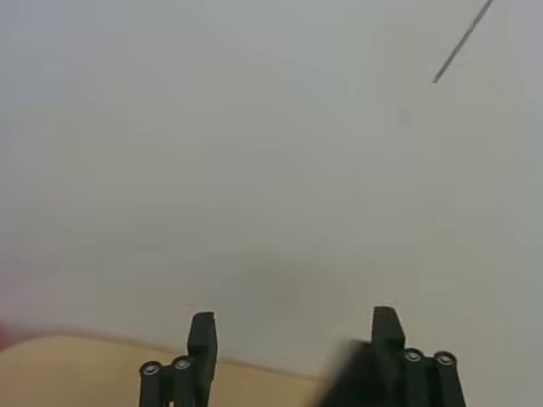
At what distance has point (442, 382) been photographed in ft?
0.447

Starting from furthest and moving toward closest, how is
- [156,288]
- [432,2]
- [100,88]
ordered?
[156,288] > [100,88] > [432,2]

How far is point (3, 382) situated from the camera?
0.277 meters

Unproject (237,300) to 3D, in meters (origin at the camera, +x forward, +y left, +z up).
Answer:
(0.298, 0.023, -0.066)

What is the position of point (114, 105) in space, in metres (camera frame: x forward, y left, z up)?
(0.239, 0.084, 0.052)

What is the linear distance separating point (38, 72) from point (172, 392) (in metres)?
0.183

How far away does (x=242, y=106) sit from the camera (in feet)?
0.780

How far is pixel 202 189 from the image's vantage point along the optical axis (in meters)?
0.260

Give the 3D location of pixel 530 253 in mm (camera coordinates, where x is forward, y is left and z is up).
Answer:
(268, -160, -31)

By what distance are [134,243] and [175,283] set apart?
3.9cm

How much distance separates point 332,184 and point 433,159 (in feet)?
0.191

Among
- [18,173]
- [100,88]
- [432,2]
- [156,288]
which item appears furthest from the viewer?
[156,288]

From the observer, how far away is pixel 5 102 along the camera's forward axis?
0.240m

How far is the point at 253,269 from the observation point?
285mm

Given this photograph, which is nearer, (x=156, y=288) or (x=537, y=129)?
(x=537, y=129)

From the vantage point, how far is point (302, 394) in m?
0.317

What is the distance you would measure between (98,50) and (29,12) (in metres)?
0.035

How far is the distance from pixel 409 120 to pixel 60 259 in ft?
0.761

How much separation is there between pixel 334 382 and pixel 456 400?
21.1cm

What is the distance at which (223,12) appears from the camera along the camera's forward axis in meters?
0.219

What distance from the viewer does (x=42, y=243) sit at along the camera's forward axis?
0.281 metres

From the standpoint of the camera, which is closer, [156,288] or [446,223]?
[446,223]

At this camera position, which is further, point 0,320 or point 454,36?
point 0,320
